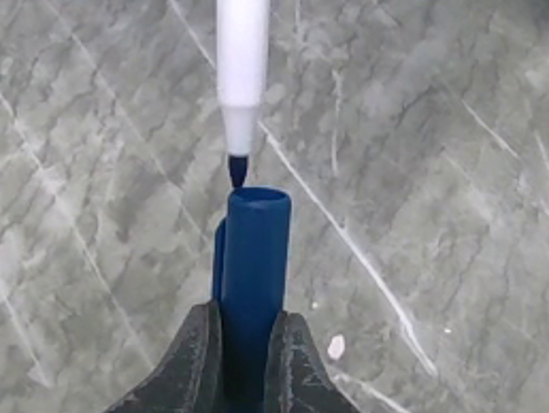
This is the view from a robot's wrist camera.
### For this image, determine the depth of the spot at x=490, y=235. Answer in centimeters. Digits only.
29.3

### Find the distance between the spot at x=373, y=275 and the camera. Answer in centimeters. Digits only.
27.8

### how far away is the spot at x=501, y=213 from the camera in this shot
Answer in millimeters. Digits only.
297

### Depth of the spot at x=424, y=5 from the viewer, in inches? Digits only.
13.4

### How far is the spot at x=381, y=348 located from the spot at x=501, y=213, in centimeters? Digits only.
7.1

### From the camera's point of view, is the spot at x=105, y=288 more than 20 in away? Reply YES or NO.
NO

